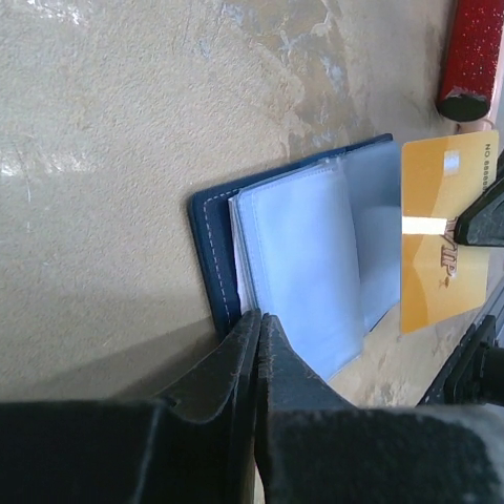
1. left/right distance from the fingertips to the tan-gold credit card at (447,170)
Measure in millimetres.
Right by 77 mm.
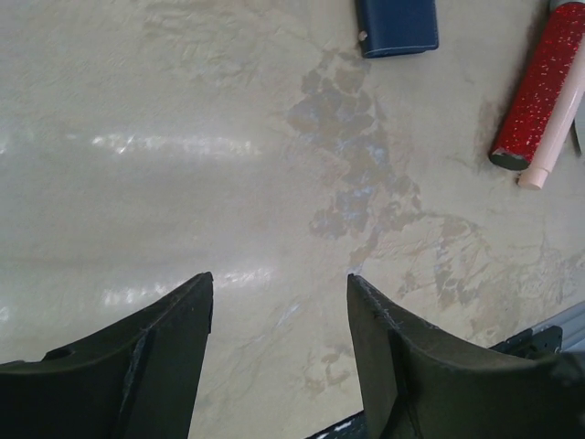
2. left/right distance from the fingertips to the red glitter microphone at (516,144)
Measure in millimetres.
Right by 233 mm.
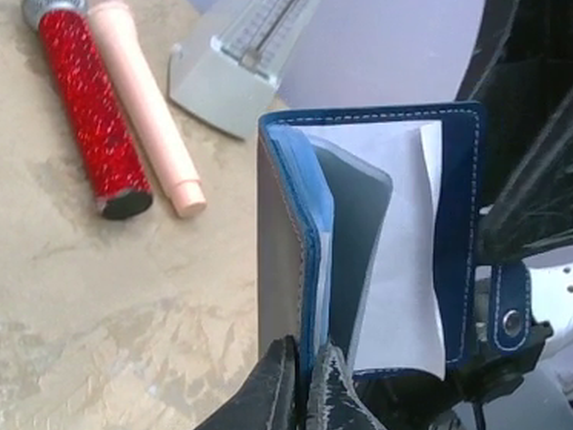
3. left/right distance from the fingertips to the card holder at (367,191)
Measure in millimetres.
Right by 18 mm.
